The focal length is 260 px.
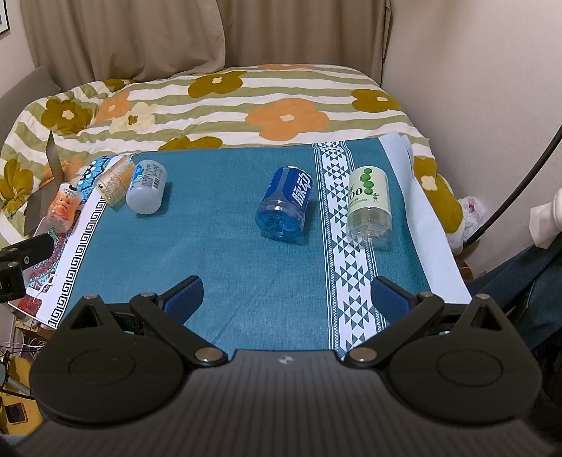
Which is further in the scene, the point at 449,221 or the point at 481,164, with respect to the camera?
the point at 481,164

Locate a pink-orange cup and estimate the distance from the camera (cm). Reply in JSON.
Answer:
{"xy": [63, 207], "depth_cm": 35.0}

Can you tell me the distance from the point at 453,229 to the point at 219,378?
26.54 inches

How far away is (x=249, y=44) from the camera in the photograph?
4.108ft

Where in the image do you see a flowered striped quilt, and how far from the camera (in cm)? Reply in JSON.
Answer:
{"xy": [228, 102], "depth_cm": 97.6}

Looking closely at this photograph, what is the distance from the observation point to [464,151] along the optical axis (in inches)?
29.72

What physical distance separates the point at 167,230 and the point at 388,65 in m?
1.409

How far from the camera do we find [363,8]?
1.066 meters

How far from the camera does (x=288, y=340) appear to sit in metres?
0.277

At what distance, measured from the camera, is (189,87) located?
107.7 cm

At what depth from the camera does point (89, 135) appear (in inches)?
36.01

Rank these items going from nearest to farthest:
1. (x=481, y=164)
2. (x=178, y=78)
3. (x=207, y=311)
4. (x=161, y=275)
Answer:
(x=207, y=311) → (x=161, y=275) → (x=481, y=164) → (x=178, y=78)

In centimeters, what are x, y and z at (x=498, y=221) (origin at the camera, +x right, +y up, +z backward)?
(68.8, -1.8, -63.5)

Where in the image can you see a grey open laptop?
(54, 160)

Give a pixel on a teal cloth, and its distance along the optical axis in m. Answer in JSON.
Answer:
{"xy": [218, 218], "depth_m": 0.391}

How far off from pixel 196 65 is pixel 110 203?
3.976ft

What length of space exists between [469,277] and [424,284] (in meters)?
0.687

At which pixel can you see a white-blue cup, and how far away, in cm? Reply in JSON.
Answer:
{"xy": [146, 192], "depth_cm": 36.2}

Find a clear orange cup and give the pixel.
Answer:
(114, 181)

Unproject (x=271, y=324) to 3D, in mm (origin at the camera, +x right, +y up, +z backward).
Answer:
(-15, -128, -290)

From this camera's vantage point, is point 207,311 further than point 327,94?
No

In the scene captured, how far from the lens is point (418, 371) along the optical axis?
4.6cm

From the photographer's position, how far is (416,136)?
2.511ft
